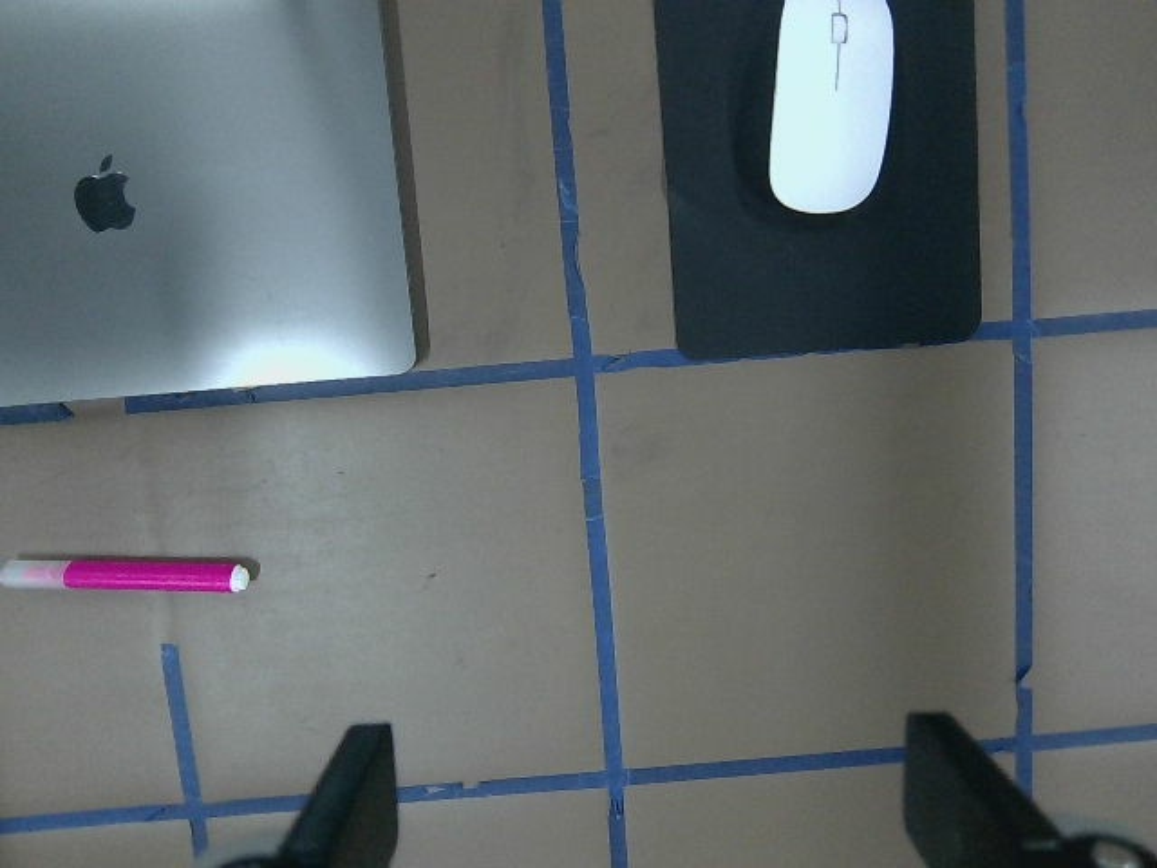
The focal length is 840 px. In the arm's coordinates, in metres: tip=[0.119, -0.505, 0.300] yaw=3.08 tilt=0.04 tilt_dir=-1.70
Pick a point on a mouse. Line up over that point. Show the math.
Mouse: at (837, 44)
Where the gripper would land: (604, 498)
Gap right in the picture ≈ 0.118 m
Gap up in the picture ≈ 0.229 m
Picture right, in the arm's axes = (cos(yaw), sin(yaw)) = (cos(3.08), sin(3.08)) = (-0.998, 0.062)
Picture up, in the arm's axes = (-sin(yaw), cos(yaw)) = (-0.062, -0.998)
Move = gap right * picture right + gap up * picture up = 0.118 * (-0.998, 0.062) + 0.229 * (-0.062, -0.998) = (-0.132, -0.221) m
Goal = tip + move = (0.119, -0.505) + (-0.132, -0.221) = (-0.013, -0.726) m
Length of the move = sqrt((-0.132)^2 + (-0.221)^2) = 0.257 m
Lined up already (within 0.02 m)? 0.257 >= 0.02, so no
